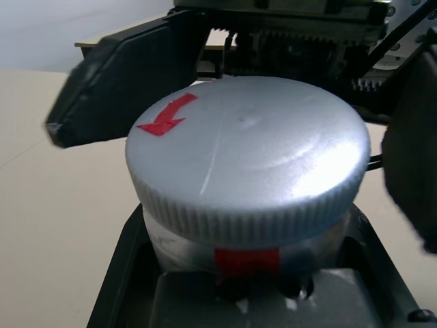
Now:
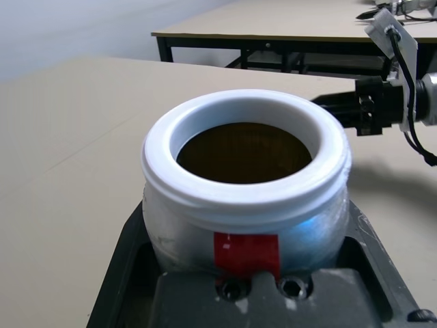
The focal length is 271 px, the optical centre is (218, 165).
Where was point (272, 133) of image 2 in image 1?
moved
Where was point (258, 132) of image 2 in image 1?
moved
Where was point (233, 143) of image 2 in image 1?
moved
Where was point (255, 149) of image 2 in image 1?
moved
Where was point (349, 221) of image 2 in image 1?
on the gripper
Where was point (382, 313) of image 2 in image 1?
on the gripper
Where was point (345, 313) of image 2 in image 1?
on the gripper
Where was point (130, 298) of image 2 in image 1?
on the gripper
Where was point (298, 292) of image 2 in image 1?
on the gripper
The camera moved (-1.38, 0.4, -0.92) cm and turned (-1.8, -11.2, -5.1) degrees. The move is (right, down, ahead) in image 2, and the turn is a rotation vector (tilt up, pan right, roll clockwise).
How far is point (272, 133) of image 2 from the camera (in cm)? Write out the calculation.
Same point in image 1: it moved, so can't triangulate
Depth by eye: about 8.8 cm
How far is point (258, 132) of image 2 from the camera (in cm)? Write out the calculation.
Same point in image 1: it moved, so can't triangulate
Depth by eye: about 8.9 cm
